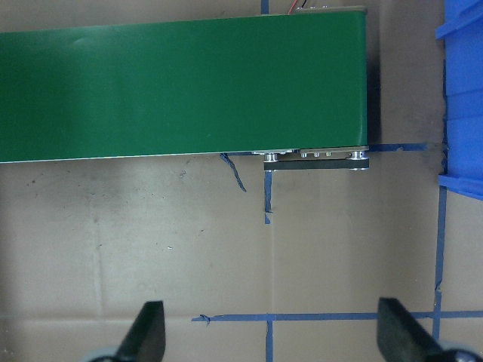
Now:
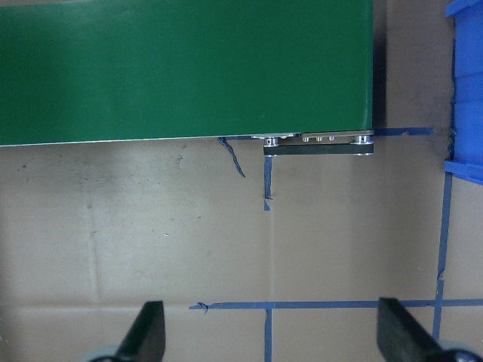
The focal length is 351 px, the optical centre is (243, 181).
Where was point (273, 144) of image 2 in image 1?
[273, 159]
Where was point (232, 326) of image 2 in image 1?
[233, 339]
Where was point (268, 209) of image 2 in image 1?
[268, 222]
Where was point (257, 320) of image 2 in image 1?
[258, 332]
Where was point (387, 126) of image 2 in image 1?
[382, 142]
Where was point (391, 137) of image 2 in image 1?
[386, 153]
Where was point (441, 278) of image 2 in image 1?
[438, 290]
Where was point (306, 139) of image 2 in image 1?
[304, 155]
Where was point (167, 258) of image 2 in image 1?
[171, 270]
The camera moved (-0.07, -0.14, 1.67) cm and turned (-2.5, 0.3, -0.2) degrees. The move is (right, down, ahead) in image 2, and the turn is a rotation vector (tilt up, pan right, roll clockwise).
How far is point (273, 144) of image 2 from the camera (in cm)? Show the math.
Match in image 1: (273, 159)
Lens distortion: small
Corrected for the turn = (273, 159) rotated by (2.5, -0.3, 0.2) degrees = (271, 144)
Parallax in x = 271 - 273 = -2 px, too small to triangulate
Estimated depth ≈ 41.1 cm
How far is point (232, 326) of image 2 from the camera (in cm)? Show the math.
Match in image 1: (233, 339)
Lens distortion: small
Corrected for the turn = (233, 339) rotated by (2.5, -0.3, 0.2) degrees = (231, 321)
Parallax in y = 321 - 326 = -5 px, too small to triangulate
Estimated depth ≈ 50.0 cm
